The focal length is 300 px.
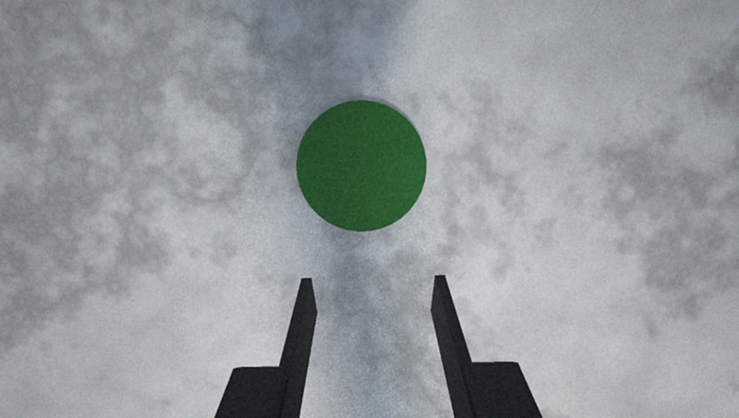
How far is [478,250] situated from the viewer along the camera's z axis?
9.20 inches

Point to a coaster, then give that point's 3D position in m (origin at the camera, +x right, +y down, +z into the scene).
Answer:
[361,165], at (-0.006, -0.032, 0.225)

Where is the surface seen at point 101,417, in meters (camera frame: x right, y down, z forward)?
(-0.224, 0.174, 0.250)

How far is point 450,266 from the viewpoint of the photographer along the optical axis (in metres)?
0.235

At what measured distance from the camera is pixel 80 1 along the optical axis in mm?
221

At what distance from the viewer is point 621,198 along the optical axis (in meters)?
0.229

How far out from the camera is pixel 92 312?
0.242m

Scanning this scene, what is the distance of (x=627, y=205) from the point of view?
229 mm

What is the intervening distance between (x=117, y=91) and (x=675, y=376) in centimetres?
49.1

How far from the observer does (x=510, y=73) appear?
22.2cm

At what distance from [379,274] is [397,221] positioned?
1.75 inches

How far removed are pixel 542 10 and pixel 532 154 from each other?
0.104 metres

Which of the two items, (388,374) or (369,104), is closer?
(369,104)

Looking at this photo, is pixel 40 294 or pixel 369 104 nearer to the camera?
pixel 369 104

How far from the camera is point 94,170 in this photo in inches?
9.12

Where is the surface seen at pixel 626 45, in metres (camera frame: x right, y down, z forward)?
(0.187, -0.119, 0.219)

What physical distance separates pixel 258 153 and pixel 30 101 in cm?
17.7
